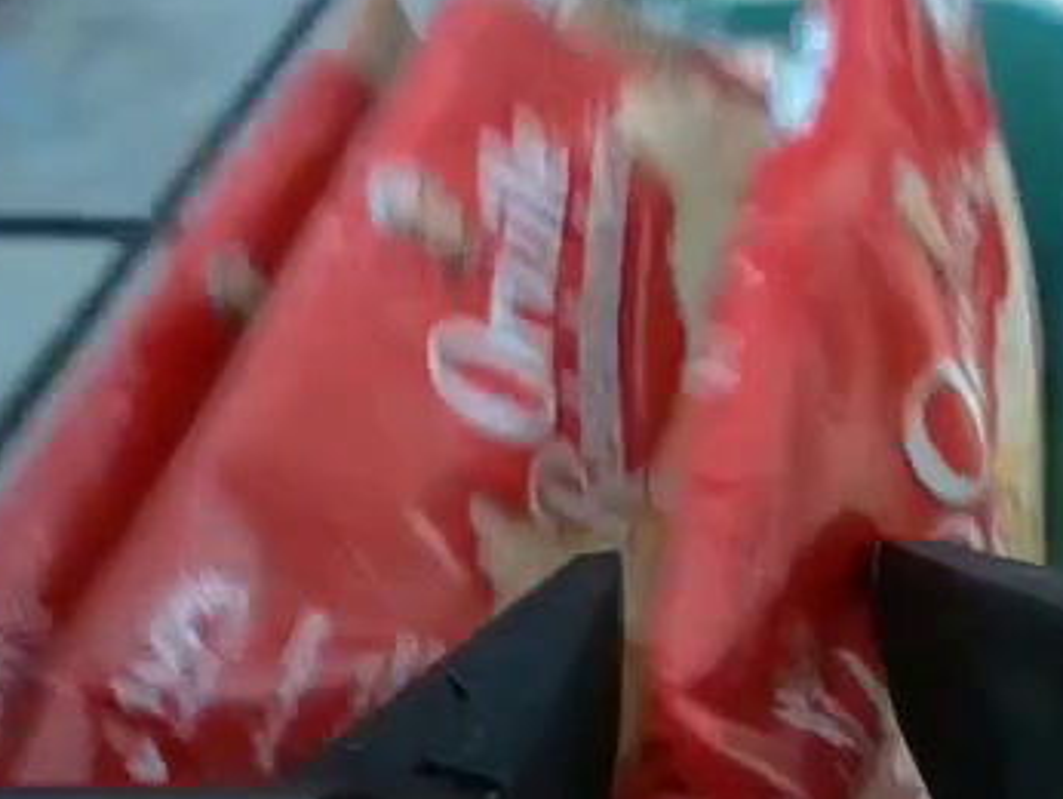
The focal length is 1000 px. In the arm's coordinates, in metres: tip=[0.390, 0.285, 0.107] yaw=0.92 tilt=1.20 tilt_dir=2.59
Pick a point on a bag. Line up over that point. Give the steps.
Bag: pixel (858, 437)
Going straight down, the gripper lands at: (742, 589)
Error right in the picture ≈ 0.015 m
Error up in the picture ≈ 0.002 m
Picture right, in the arm's axes = (cos(yaw), sin(yaw)) = (cos(0.92), sin(0.92)) = (0.606, 0.796)
Picture up, in the arm's axes = (-sin(yaw), cos(yaw)) = (-0.796, 0.606)
Move = error right × picture right + error up × picture up = 0.015 × (0.606, 0.796) + 0.002 × (-0.796, 0.606) = (0.007, 0.013) m
Goal = tip + move = (0.390, 0.285) + (0.007, 0.013) = (0.397, 0.298) m
Length of the move = √(0.007² + 0.013²) = 0.015 m
Lined up before moving (within 0.02 m)? 0.015 < 0.02, so yes
